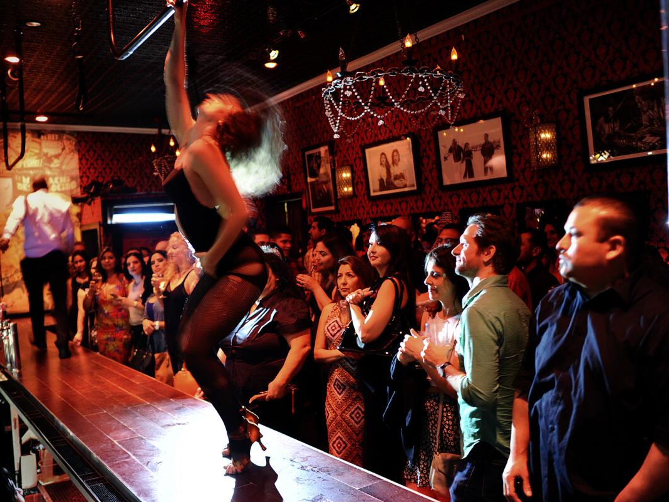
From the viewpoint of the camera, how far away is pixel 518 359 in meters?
1.90

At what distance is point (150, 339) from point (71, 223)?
6.60 feet

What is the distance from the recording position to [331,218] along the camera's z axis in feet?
27.5

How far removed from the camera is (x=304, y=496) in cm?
181

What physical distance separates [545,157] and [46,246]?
440 cm

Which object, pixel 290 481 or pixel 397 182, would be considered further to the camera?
pixel 397 182

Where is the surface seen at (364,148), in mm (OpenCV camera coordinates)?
(371, -1273, 7702)

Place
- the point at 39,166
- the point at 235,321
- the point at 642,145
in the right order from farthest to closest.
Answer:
the point at 39,166
the point at 642,145
the point at 235,321

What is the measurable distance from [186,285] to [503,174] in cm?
359

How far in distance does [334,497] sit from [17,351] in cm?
340

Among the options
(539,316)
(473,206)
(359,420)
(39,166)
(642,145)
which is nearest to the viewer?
(539,316)

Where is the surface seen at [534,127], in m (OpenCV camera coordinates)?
(1.82, -1.13, 5.63)

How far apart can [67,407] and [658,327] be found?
2.81 meters

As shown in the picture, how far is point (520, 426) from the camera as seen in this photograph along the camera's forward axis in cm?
168

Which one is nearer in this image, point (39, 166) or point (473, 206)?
point (473, 206)

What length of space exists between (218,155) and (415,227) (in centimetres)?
536

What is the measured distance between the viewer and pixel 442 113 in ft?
21.1

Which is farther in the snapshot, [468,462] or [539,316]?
[468,462]

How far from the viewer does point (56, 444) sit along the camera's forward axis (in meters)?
2.64

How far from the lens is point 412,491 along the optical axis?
181 centimetres

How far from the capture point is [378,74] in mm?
4417

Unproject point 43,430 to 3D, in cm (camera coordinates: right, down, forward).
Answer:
(-136, 83, 288)

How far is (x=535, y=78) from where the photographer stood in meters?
5.64
